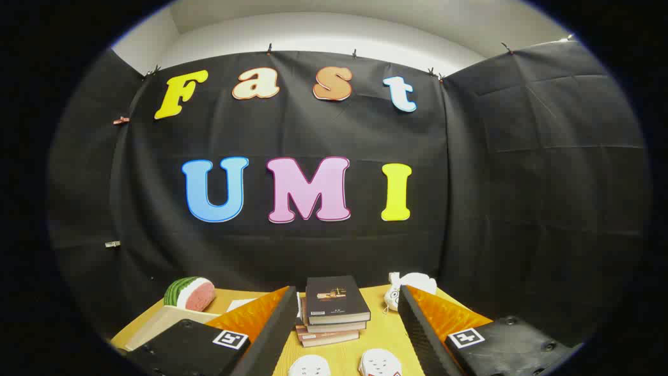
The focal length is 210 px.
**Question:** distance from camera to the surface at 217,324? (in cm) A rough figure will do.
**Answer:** 7 cm

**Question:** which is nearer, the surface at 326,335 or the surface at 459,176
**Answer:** The surface at 326,335

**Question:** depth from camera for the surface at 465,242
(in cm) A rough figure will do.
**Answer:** 95 cm

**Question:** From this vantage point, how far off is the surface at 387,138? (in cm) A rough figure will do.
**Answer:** 106 cm

